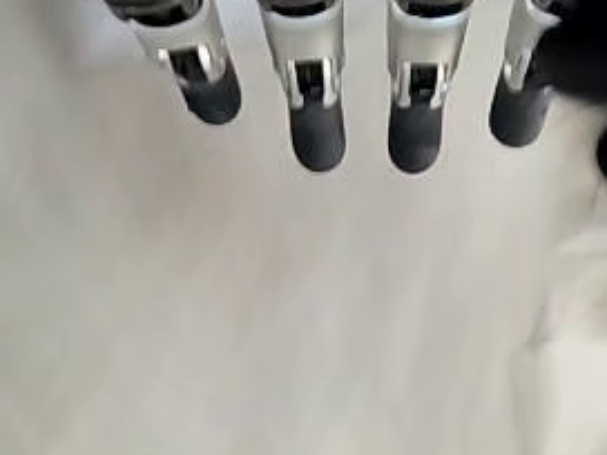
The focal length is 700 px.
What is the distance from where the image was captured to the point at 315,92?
0.192m

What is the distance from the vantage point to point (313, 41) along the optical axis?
173 millimetres

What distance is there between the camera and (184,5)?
0.147 m

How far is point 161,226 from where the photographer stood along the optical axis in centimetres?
87.8

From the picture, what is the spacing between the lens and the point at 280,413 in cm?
103.8

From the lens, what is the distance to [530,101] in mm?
171

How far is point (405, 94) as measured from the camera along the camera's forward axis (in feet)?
0.585

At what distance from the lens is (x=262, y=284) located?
0.984m
